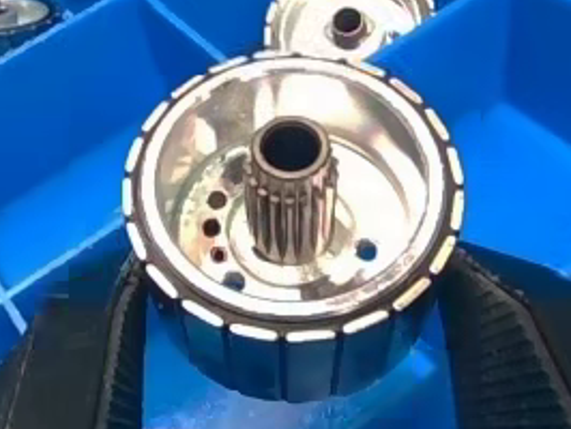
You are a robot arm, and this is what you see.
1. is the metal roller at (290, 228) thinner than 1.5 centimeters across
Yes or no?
No.
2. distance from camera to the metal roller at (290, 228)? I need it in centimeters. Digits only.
9.0
